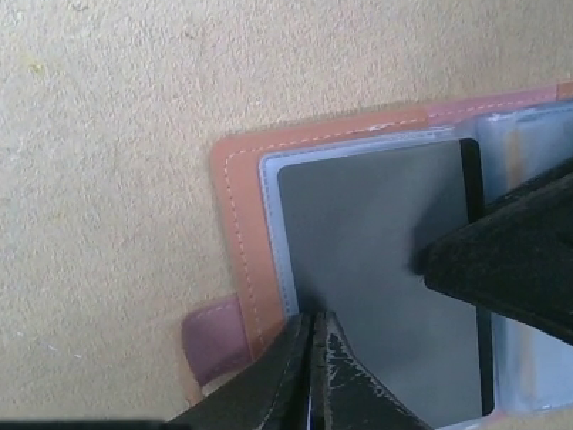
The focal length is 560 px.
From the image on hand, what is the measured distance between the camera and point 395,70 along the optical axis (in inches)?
5.83

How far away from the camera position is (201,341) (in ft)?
0.50

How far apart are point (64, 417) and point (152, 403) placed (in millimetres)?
22

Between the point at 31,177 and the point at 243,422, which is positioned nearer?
the point at 243,422

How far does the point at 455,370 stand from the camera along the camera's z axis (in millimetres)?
164

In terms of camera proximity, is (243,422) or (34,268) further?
(34,268)

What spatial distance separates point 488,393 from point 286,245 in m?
0.08

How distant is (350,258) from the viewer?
0.15m

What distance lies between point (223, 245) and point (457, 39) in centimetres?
8.5

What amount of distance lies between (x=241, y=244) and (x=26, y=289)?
2.10 inches

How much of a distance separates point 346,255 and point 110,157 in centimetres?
6.5

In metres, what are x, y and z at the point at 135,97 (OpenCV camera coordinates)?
(-0.036, -0.028, 0.138)

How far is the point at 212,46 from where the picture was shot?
5.46 inches

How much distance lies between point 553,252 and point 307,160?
6.6 centimetres

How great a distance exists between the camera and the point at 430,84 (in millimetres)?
151

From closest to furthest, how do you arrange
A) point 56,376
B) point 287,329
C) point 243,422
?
1. point 243,422
2. point 287,329
3. point 56,376

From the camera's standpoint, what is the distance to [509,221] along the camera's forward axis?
0.13 metres

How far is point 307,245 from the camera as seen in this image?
15.0 centimetres

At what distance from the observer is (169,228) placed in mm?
145

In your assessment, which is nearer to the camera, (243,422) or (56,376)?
(243,422)

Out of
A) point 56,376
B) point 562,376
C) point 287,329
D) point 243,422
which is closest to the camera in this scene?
point 243,422

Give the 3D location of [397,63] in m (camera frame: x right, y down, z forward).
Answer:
(0.030, -0.041, 0.148)

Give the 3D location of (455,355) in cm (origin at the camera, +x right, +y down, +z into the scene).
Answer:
(5.1, 4.3, 16.3)
